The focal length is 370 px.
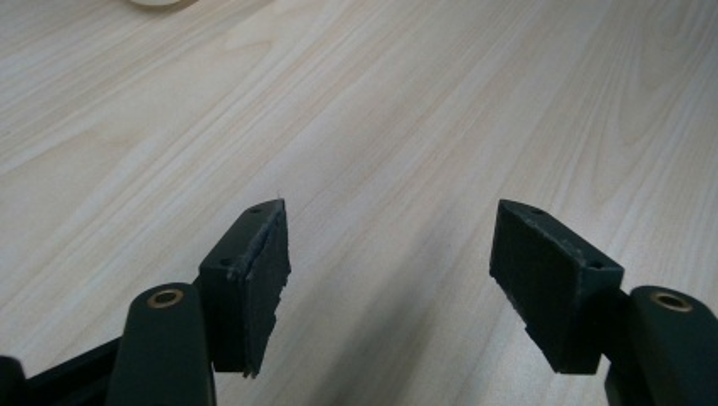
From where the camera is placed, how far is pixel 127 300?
0.403 ft

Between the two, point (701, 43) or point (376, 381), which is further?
point (701, 43)

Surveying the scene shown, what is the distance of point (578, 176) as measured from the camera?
158mm

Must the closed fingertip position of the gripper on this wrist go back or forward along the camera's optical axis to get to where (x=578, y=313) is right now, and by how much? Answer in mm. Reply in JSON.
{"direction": "back", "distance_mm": 44}

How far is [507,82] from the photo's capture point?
0.181 metres

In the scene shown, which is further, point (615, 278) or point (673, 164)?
point (673, 164)

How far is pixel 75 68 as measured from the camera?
0.546 ft

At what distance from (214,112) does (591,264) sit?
150 mm

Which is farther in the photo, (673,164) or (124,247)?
(673,164)

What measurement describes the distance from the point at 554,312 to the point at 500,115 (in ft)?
0.388

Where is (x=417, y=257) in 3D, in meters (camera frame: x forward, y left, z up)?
(0.137, -0.022, -0.020)

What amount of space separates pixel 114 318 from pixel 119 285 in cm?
1.1

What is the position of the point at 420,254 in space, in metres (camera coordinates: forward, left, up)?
(0.137, -0.023, -0.019)

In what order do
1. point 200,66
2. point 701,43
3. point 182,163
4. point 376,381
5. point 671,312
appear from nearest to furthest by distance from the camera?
point 671,312 → point 376,381 → point 182,163 → point 200,66 → point 701,43

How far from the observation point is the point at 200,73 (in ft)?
0.559

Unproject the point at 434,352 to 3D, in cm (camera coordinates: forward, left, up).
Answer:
(12.2, -2.5, -5.0)

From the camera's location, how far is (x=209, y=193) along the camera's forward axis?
5.62 inches

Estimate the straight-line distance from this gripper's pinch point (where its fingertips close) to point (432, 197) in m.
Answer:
0.042

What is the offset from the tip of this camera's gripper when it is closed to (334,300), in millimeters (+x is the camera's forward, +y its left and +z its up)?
(14, 18, -26)

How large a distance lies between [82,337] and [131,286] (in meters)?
0.020

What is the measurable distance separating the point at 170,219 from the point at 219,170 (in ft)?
0.087

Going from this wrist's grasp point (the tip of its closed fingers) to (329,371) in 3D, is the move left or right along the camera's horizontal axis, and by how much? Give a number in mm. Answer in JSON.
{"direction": "left", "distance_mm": 19}

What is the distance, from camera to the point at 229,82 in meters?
0.169

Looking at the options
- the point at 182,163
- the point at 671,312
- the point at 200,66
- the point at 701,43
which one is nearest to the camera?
the point at 671,312

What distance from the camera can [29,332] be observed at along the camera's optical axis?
0.382 feet

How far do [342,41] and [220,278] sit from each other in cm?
15.5

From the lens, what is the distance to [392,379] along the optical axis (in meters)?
0.118
